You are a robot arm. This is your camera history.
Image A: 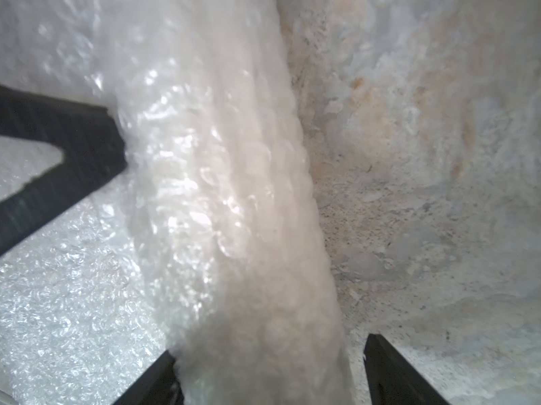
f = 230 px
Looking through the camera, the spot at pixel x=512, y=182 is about 9.1 cm away.
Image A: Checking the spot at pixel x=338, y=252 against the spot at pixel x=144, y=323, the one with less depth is the spot at pixel x=338, y=252.
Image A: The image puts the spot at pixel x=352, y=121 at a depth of 10.3 cm.
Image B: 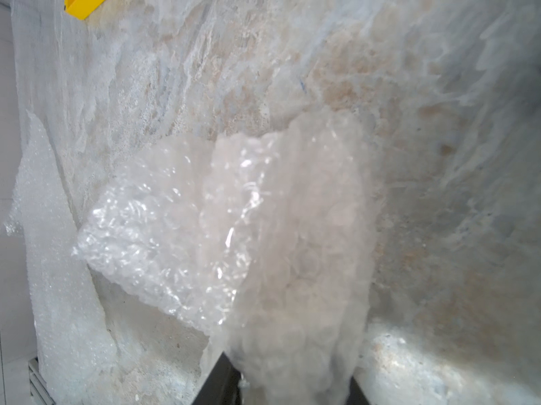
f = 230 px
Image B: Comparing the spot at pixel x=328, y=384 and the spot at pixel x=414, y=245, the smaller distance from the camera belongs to the spot at pixel x=328, y=384.
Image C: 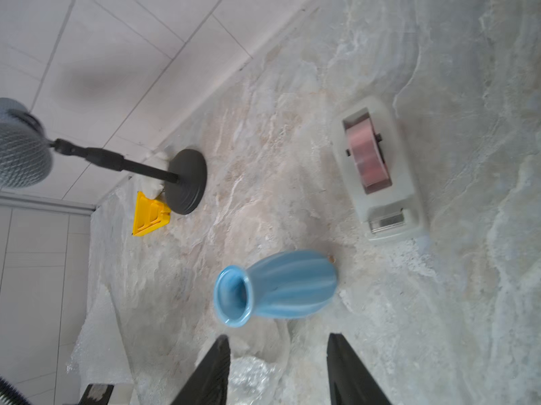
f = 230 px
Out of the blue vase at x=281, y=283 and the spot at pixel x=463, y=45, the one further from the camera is the spot at pixel x=463, y=45.
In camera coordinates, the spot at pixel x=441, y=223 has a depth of 19.2 cm.
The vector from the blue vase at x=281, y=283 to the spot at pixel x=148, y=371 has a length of 43.0 cm.
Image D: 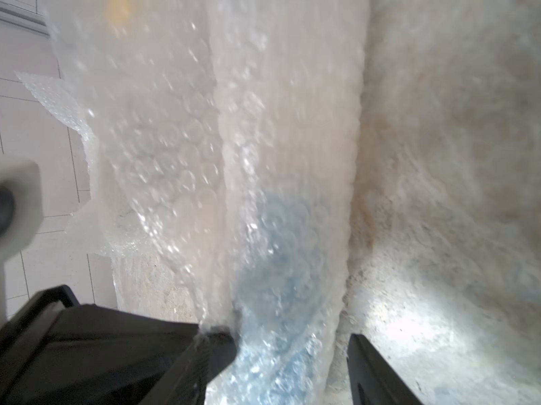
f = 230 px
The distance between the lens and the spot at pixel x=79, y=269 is 66.0 cm.
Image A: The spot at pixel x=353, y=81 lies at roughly 10.2 cm from the camera.
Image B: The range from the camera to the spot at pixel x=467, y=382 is 9.1 cm.
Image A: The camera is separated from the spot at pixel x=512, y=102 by 8.8 cm.
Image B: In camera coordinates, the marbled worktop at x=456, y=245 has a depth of 9.3 cm.
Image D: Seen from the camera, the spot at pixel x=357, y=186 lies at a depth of 12.8 cm.
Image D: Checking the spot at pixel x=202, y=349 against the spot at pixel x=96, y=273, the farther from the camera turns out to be the spot at pixel x=96, y=273.
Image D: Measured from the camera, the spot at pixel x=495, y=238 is 8.9 cm away.
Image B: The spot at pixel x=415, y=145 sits 10.1 cm from the camera.
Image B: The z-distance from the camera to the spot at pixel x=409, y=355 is 10.3 cm.
